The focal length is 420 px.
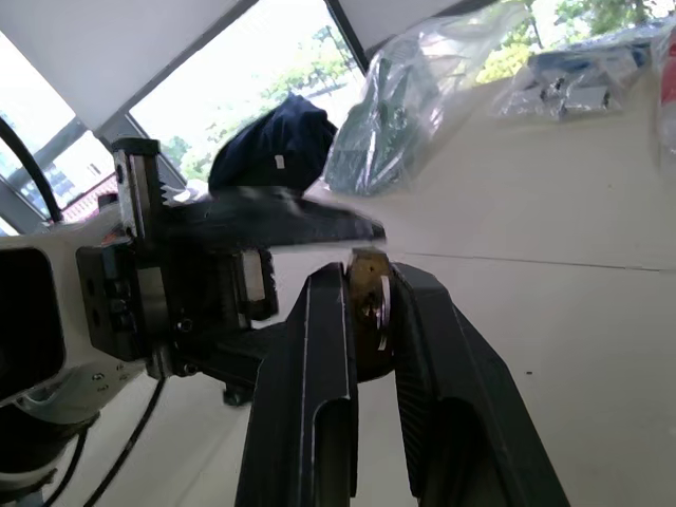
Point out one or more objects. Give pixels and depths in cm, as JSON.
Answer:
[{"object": "tiny yellow-gold brass padlock", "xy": [368, 307], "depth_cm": 8.6}]

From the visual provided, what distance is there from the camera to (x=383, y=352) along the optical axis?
85 mm

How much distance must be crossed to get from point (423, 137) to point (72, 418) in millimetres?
485

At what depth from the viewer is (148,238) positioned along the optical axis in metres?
0.129

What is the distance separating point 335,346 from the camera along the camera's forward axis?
66mm

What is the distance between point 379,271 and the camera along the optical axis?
90 mm

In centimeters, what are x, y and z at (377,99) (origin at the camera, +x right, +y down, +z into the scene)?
(6.2, -20.7, 56.0)

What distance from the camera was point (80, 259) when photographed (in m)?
0.135

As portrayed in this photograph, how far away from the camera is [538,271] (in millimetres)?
287

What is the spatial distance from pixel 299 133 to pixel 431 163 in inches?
18.28

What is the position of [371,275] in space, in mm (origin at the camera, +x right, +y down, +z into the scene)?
(8, 5, 90)

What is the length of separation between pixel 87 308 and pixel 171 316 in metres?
0.030

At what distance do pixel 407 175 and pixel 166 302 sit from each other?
432 mm

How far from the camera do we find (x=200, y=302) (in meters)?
0.143

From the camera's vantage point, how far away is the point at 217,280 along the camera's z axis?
14.5 cm

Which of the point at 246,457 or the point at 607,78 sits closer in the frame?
the point at 246,457

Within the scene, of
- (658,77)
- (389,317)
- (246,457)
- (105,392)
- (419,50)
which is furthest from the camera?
(419,50)

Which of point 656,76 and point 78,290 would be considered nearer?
point 78,290
